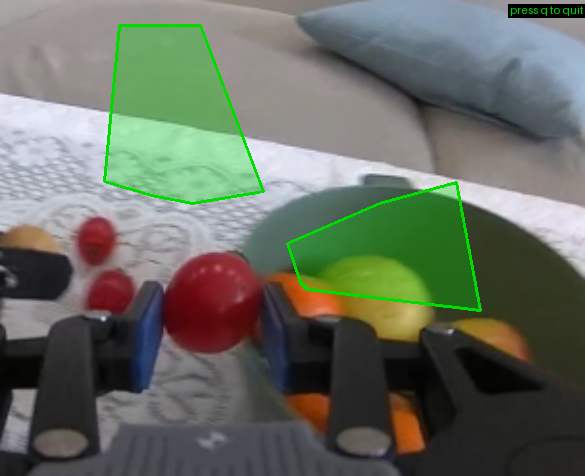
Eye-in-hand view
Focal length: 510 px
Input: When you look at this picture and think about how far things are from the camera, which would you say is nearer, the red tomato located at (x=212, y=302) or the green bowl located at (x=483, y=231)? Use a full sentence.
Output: In the depth comparison of the red tomato located at (x=212, y=302) and the green bowl located at (x=483, y=231), the closer one is the red tomato.
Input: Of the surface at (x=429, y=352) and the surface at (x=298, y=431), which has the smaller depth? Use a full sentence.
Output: Measured from the camera, the closer of the surface at (x=429, y=352) and the surface at (x=298, y=431) is the surface at (x=298, y=431).
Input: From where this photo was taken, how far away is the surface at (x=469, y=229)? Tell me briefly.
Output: The depth of the surface at (x=469, y=229) is 29.7 centimeters.
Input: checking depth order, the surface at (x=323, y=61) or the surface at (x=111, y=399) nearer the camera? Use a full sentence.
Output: Looking at the surface at (x=323, y=61) and the surface at (x=111, y=399), what sits nearer the lens is the surface at (x=111, y=399).
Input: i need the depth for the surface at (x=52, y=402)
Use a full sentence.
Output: Looking through the camera, the surface at (x=52, y=402) is about 6.5 centimeters away.
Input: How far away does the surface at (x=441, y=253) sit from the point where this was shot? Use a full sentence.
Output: Seen from the camera, the surface at (x=441, y=253) lies at a depth of 30.4 centimeters.
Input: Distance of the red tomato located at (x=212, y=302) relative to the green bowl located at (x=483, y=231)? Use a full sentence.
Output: The distance from the green bowl located at (x=483, y=231) to the red tomato located at (x=212, y=302) is 21.0 centimeters.
